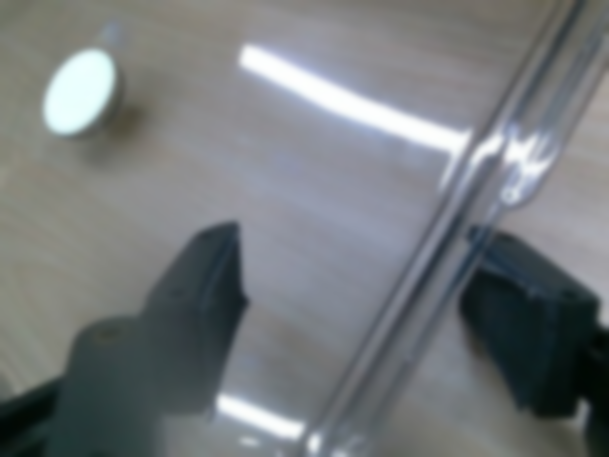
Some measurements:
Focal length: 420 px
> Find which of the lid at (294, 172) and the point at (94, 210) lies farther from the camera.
the point at (94, 210)
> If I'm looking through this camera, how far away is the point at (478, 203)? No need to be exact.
~113 mm
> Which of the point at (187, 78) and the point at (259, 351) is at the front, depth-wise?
the point at (259, 351)
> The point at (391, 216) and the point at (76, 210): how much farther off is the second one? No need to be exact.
~41 mm
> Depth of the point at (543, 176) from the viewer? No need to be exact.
~112 mm
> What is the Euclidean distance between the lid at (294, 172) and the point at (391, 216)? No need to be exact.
~37 mm
